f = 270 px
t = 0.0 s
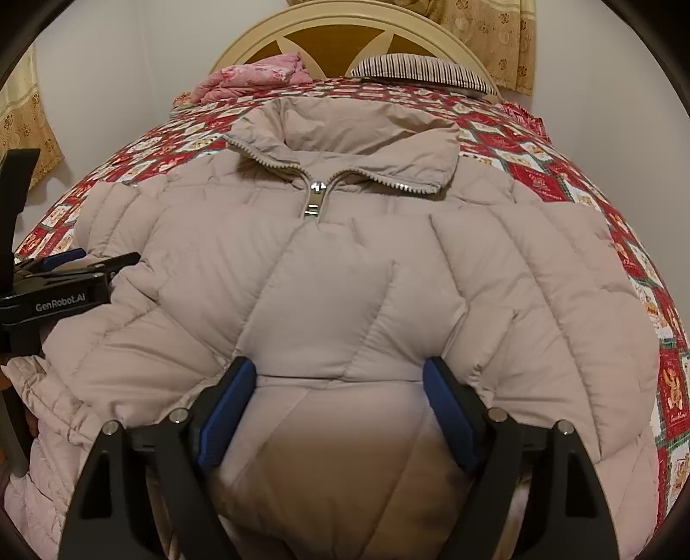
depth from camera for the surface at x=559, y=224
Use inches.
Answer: 4.9 in
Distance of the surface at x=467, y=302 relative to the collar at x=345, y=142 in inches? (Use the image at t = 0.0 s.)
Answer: 8.6 in
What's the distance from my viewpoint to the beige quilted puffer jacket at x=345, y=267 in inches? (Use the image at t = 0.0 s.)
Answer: 4.5 in
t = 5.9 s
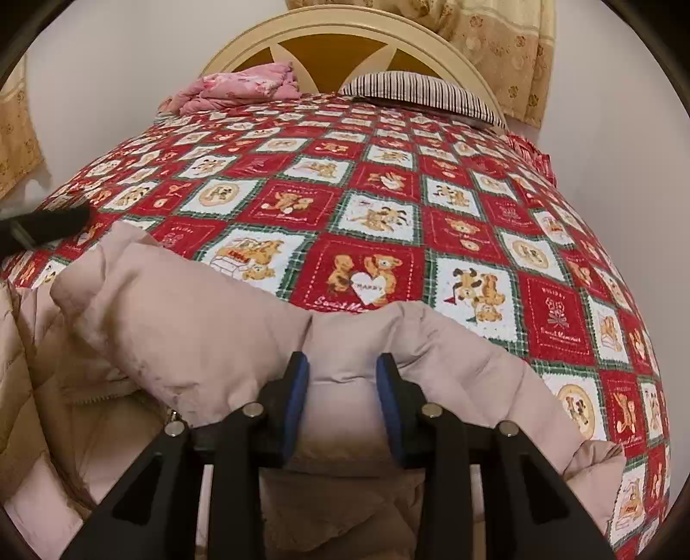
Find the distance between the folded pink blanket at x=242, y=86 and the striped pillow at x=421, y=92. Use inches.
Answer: 27.2 in
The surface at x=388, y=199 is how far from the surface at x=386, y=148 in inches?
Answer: 7.8 in
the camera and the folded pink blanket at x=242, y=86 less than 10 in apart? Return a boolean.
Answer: False
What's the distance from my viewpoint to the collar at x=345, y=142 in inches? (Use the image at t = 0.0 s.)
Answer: 9.6 in
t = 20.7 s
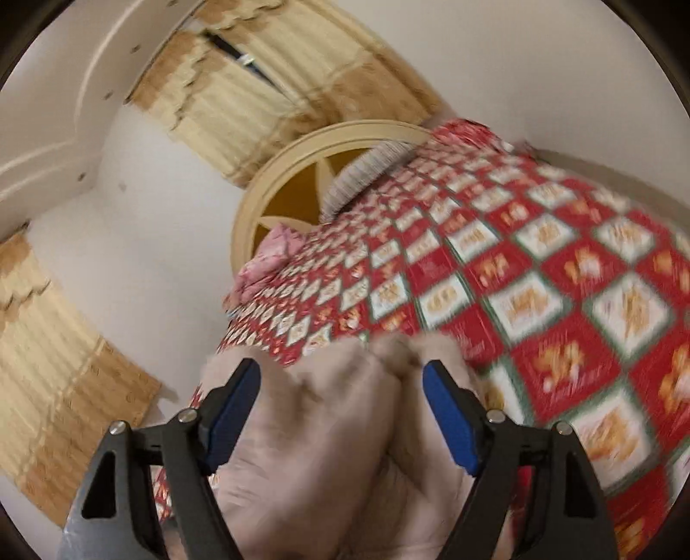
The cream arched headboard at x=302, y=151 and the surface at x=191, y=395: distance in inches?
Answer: 77.5 in
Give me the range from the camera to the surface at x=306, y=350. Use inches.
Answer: 22.2 in
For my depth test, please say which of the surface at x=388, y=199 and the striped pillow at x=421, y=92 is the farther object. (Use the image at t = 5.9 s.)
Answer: The striped pillow at x=421, y=92
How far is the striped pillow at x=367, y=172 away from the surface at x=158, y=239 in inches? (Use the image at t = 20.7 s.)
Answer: 77.1 in
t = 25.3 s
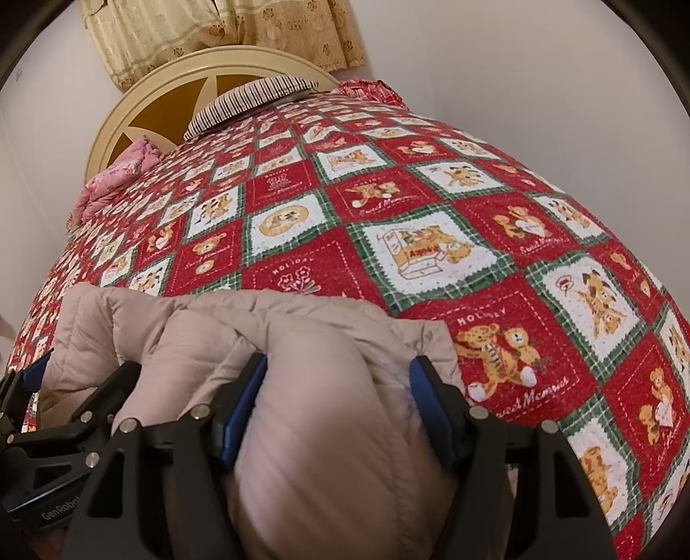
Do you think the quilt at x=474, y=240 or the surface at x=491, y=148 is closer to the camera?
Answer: The quilt at x=474, y=240
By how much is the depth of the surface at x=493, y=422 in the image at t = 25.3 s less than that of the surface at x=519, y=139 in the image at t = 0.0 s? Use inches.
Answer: 12.8 in
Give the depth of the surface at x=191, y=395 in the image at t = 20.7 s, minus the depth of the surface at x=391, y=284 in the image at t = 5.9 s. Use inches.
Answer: 61.4 in
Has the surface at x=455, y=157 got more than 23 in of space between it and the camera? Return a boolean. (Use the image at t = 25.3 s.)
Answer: False
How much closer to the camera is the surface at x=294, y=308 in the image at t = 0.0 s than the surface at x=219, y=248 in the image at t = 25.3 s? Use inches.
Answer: 5.4 in
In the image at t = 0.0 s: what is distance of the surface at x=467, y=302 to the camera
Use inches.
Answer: 4.2 in
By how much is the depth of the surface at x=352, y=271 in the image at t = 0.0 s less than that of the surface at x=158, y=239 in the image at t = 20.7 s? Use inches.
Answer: 74.1 in
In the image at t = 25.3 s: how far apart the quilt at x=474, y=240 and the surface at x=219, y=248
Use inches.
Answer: 9.1 in
